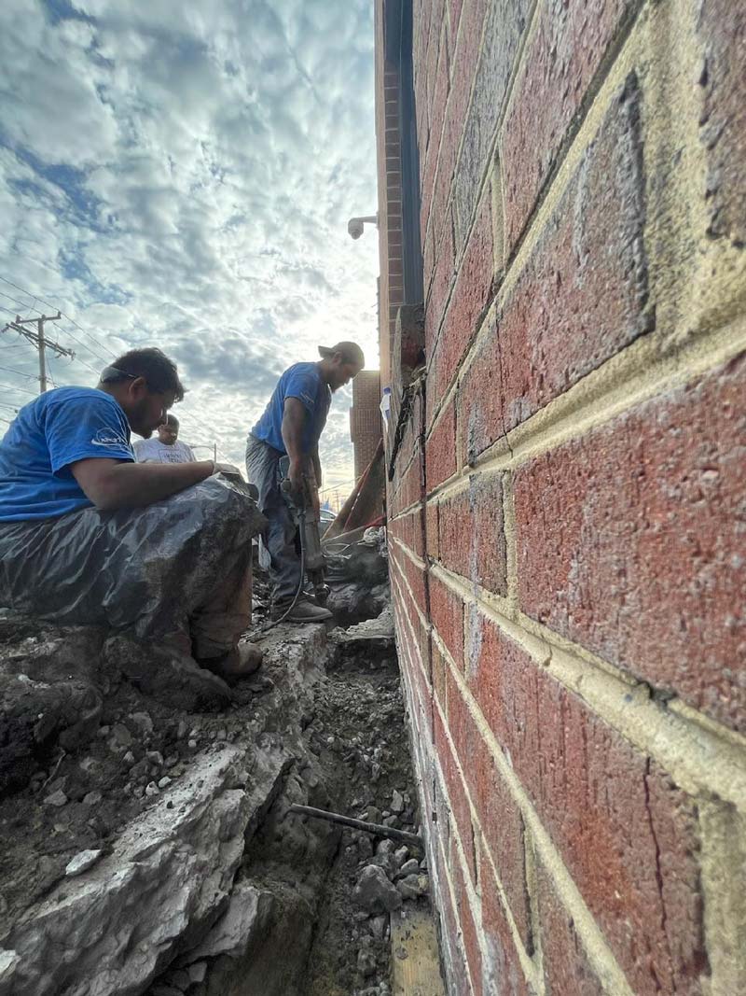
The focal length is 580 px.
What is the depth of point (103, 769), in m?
1.464
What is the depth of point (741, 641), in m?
0.454
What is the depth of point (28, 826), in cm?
130.2
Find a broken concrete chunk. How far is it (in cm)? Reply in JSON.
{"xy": [236, 924], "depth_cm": 122.9}
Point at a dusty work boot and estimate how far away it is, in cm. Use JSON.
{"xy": [235, 664], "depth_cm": 198.9}
